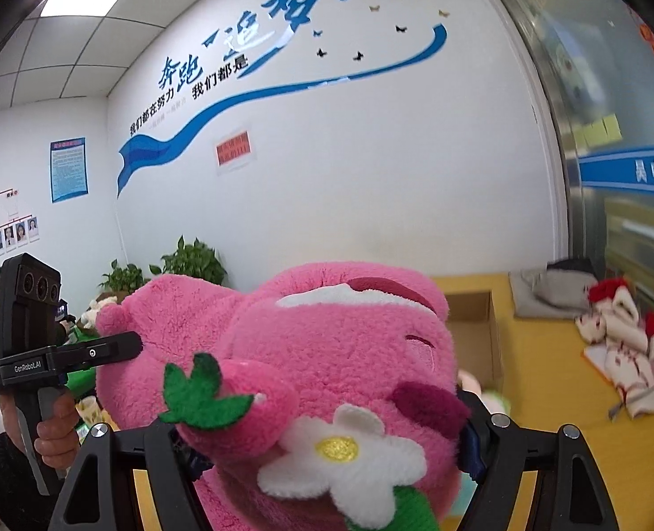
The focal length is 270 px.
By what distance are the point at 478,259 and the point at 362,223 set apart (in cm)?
50.3

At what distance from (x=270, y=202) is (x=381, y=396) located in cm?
130.1

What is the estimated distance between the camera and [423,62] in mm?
834

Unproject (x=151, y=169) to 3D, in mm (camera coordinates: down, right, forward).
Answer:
(-726, -1270, 1614)

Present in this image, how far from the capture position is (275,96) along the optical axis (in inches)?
44.48

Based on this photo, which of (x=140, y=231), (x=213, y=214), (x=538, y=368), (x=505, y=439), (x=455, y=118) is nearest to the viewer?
(x=505, y=439)

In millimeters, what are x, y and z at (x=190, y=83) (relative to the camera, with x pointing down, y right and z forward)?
(-1179, -868, 1304)

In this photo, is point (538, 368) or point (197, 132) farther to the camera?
point (197, 132)

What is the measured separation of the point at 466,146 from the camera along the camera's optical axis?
87.7 cm

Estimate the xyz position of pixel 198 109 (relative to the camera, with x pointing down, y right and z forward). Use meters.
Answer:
(-0.952, -0.769, 1.322)

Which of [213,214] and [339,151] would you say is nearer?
[339,151]

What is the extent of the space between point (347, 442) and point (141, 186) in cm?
230.0

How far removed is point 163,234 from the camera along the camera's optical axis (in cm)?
170.4

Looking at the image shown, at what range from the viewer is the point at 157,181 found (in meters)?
1.612

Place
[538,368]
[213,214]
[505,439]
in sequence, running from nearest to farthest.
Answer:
[505,439] < [538,368] < [213,214]

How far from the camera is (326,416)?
6.6 cm

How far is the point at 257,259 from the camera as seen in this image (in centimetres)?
141.1

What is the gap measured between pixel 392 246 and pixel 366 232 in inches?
4.85

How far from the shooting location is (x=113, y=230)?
1961 mm

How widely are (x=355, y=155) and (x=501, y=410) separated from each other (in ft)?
3.415

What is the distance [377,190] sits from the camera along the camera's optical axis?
1.075 meters

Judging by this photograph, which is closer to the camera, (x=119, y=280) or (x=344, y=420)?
(x=344, y=420)

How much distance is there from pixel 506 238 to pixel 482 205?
0.159 m
